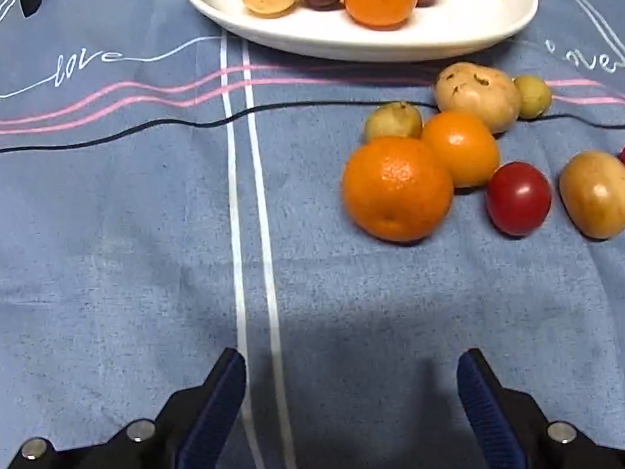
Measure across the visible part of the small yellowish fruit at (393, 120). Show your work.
Physical size ~ 2.7 cm
Edge pixels: (364, 124), (421, 118)
Size in pixels = sqrt((421 - 364)**2 + (124 - 118)**2) = 57 px
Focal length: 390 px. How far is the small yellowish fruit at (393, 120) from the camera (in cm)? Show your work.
Depth = focal length * physical size / size in pixels = 390 * 2.7 / 57 = 18.5 cm
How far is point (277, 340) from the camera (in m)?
0.151
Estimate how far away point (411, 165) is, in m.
0.141
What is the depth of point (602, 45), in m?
0.243
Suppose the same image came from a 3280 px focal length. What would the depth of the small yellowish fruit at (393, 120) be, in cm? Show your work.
Depth = focal length * physical size / size in pixels = 3280 * 2.7 / 57 = 155.4 cm
